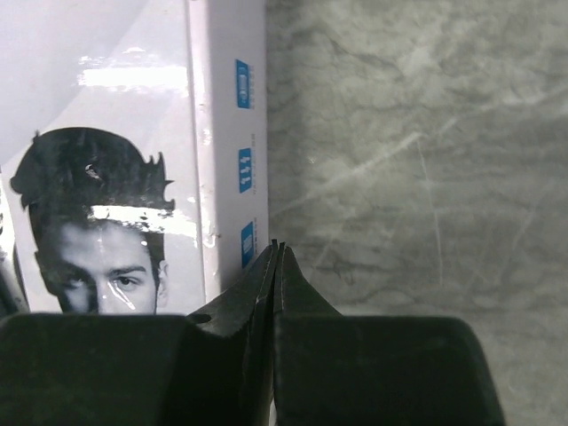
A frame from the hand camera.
is the point at <538, 295> nearer to camera compared to the point at <59, 204>
Answer: No.
is the point at <364, 349> nearer to camera compared to the point at <319, 39>
Answer: Yes.
is the point at <478, 89> nearer to camera compared to the point at <146, 158>
Answer: No.
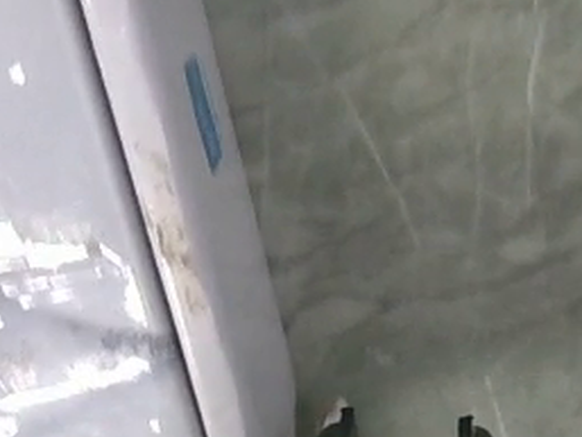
is the point at <198, 243> nearer to camera compared to the point at <354, 370>
Answer: Yes.
is the point at <540, 30> nearer to camera compared to the point at <71, 55>
Answer: No.
